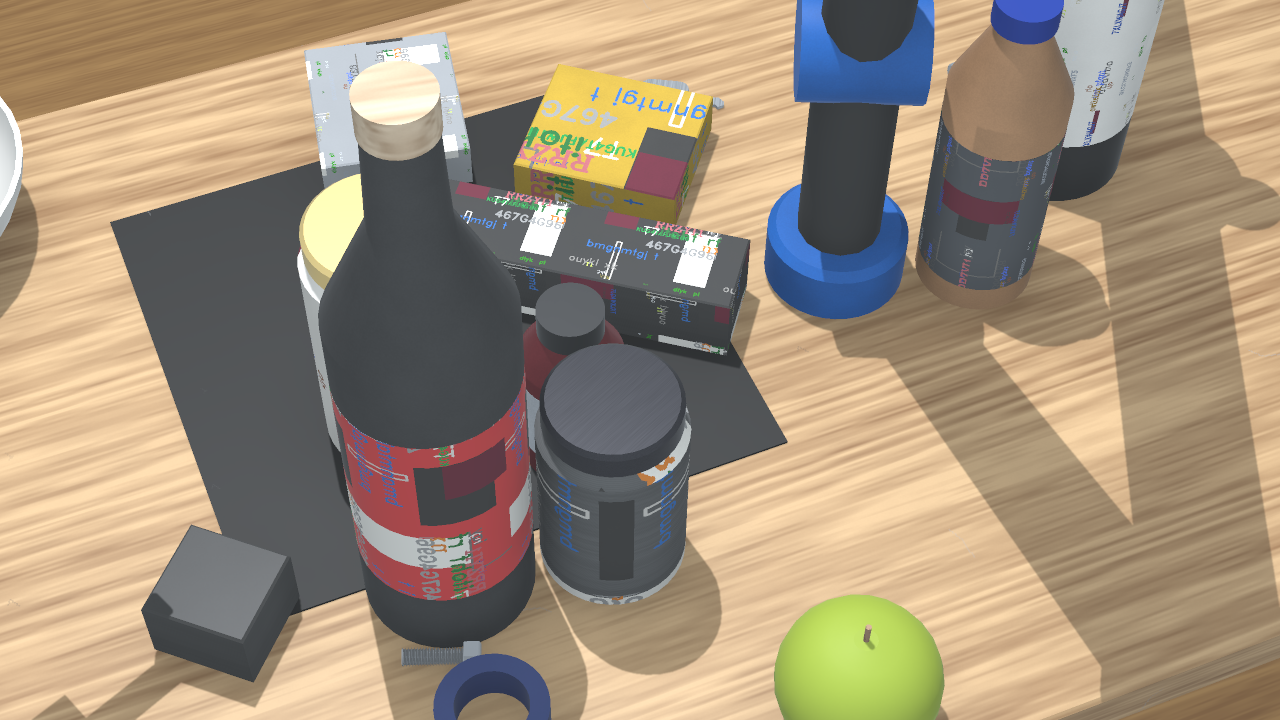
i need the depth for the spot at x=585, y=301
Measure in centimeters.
The depth is 89.8 centimeters.
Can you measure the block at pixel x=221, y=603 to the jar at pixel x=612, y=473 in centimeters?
About 17.9 centimeters.
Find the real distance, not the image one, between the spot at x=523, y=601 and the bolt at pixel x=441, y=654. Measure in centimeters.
That's roughly 4.4 centimeters.
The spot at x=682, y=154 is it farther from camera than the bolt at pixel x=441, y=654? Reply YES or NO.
YES
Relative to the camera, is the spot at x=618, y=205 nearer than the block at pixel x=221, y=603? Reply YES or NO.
NO
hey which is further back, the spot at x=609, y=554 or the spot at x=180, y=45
The spot at x=180, y=45 is further.
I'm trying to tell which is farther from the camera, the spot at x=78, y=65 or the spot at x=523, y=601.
Farther: the spot at x=78, y=65
